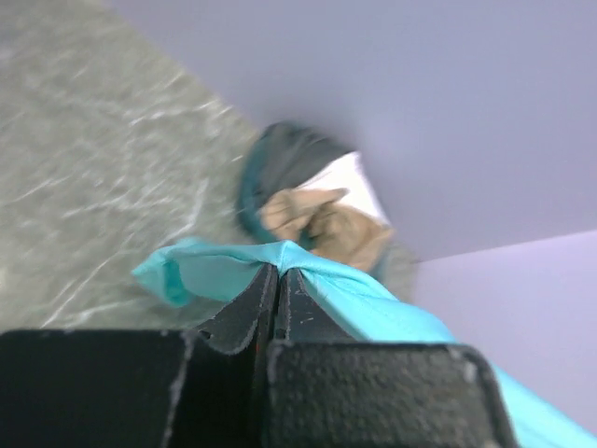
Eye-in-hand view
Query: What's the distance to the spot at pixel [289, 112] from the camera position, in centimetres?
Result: 68.7cm
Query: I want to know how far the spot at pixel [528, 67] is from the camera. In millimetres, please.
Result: 512mm
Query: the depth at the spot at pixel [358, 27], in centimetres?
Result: 52.1cm
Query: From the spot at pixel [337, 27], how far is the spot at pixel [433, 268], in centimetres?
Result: 70.8cm
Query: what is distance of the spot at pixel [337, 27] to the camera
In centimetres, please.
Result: 52.9cm
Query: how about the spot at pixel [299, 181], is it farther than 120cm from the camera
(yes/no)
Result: no
